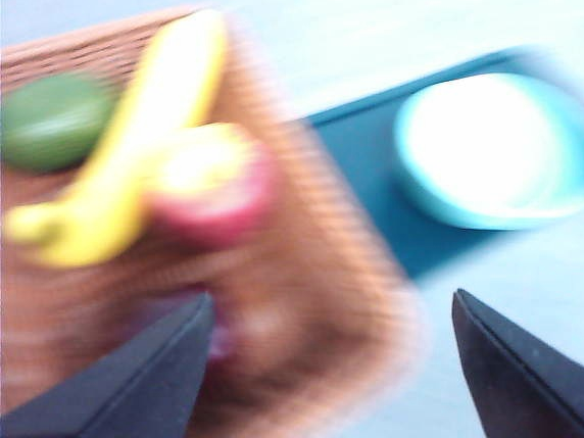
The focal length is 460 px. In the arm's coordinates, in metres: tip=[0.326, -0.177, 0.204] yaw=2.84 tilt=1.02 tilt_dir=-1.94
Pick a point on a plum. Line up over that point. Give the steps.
Plum: at (220, 342)
Where the gripper would land: (308, 412)
Gap right in the picture ≈ -0.046 m
Gap up in the picture ≈ 0.033 m
Picture right, in the arm's axes = (cos(yaw), sin(yaw)) = (cos(2.84), sin(2.84)) = (-0.955, 0.297)
Picture up, in the arm's axes = (-sin(yaw), cos(yaw)) = (-0.297, -0.955)
Move = gap right * picture right + gap up * picture up = -0.046 * (-0.955, 0.297) + 0.033 * (-0.297, -0.955) = (0.034, -0.045) m
New position = tip + move = (0.326, -0.177) + (0.034, -0.045) = (0.360, -0.222) m
Length of the move = sqrt(0.034^2 + (-0.045)^2) = 0.056 m
Lined up before the move (within 0.02 m)? 0.056 >= 0.02, so no
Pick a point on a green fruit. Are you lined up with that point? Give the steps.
Green fruit: at (51, 119)
Where the gripper would land: (308, 412)
Gap right in the picture ≈ -0.165 m
Gap up in the picture ≈ 0.159 m
Picture right, in the arm's axes = (cos(yaw), sin(yaw)) = (cos(2.84), sin(2.84)) = (-0.955, 0.297)
Picture up, in the arm's axes = (-sin(yaw), cos(yaw)) = (-0.297, -0.955)
Move = gap right * picture right + gap up * picture up = -0.165 * (-0.955, 0.297) + 0.159 * (-0.297, -0.955) = (0.110, -0.201) m
New position = tip + move = (0.326, -0.177) + (0.110, -0.201) = (0.436, -0.378) m
Length of the move = sqrt(0.110^2 + (-0.201)^2) = 0.229 m
Lined up (within 0.02 m)? 0.229 >= 0.02, so no
